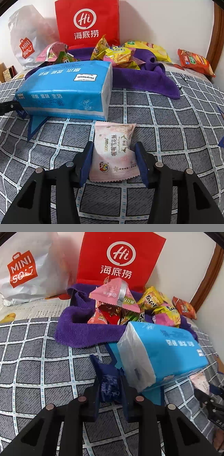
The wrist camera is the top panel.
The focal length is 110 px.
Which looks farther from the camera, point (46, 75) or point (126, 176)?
point (46, 75)

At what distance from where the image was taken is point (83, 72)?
0.127 meters

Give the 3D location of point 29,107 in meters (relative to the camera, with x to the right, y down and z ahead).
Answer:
(-0.139, -0.010, 0.139)

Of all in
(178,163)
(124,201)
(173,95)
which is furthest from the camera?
(173,95)

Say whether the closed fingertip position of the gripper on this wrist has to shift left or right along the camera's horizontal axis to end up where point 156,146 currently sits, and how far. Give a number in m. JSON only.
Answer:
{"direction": "right", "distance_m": 0.051}

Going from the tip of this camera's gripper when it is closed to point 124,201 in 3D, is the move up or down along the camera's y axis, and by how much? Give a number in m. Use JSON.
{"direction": "down", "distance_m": 0.043}

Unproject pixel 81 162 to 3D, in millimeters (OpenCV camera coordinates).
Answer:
(-25, 41, 78)

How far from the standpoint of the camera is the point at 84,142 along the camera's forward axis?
126mm

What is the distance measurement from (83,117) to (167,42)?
18.98 inches

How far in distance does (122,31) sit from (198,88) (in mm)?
368

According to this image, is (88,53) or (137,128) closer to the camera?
(137,128)

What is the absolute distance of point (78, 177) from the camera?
64 mm

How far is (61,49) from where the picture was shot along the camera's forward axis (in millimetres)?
201

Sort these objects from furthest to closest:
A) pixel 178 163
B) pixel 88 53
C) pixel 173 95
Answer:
1. pixel 88 53
2. pixel 173 95
3. pixel 178 163

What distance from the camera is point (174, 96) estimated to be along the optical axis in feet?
0.589

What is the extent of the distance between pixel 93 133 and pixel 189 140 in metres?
0.135

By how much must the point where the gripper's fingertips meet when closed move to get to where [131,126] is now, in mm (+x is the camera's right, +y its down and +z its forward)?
(20, -25, 1)

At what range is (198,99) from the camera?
7.07 inches

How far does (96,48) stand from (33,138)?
9.28 inches

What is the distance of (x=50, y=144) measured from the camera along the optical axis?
0.122 m

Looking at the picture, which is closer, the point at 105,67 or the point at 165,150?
the point at 165,150

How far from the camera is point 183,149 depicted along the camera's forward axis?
0.361 ft

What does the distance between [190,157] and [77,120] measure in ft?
0.552

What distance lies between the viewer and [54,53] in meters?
0.189

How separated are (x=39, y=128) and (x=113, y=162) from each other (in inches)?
5.04

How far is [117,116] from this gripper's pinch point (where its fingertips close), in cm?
4.4

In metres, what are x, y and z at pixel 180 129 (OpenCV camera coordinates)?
(0.100, 0.025, 0.131)
